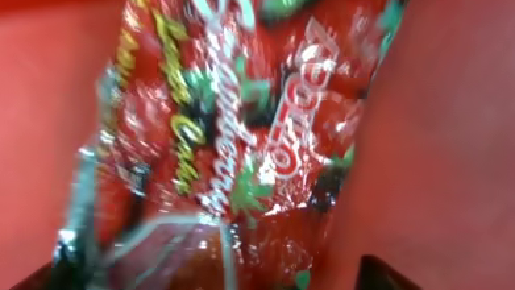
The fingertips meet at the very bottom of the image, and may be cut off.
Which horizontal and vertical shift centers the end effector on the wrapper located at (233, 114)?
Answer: Right 0.1 inches, then up 1.3 inches
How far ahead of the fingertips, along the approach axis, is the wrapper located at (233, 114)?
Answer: 0.6 inches
